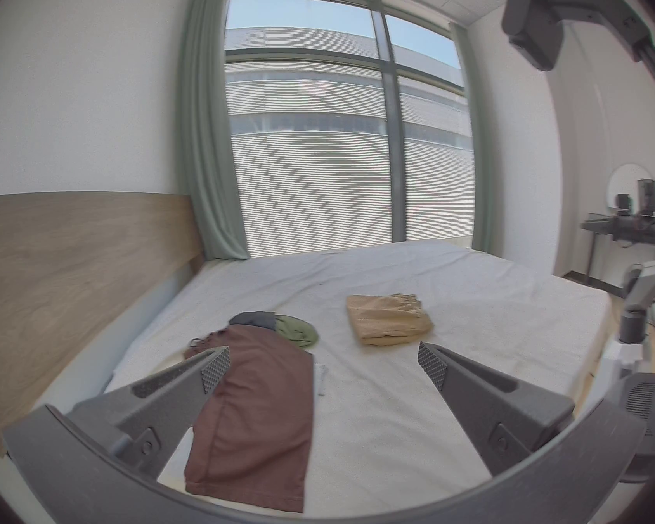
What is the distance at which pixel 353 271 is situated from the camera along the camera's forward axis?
106.4 centimetres

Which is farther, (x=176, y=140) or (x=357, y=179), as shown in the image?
(x=357, y=179)

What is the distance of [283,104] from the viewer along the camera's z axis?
4.107 ft

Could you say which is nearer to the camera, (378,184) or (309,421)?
(309,421)

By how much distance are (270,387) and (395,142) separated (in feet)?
6.033

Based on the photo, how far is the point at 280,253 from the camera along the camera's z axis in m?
1.538

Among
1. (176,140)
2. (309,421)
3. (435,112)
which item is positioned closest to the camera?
(309,421)

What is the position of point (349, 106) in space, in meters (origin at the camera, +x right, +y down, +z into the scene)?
(0.195, -1.292, 1.397)

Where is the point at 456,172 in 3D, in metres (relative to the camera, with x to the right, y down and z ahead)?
(1.302, -0.872, 1.687)

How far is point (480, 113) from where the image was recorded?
4.661ft

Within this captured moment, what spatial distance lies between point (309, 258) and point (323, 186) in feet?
2.000

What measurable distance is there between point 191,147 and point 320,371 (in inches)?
55.01

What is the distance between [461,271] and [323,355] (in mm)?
879

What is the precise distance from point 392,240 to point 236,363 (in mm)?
1688

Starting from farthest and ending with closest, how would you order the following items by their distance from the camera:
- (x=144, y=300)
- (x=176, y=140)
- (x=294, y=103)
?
(x=294, y=103), (x=176, y=140), (x=144, y=300)

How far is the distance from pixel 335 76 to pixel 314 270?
1615mm

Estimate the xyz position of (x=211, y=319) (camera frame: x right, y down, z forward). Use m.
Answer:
(-0.395, 0.203, 0.616)

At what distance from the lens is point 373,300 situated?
699mm

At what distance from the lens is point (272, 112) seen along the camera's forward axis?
1.248 m

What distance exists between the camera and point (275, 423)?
289 millimetres

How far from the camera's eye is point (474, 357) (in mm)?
425

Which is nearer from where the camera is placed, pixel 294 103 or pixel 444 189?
pixel 294 103

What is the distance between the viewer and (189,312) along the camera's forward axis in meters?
0.648
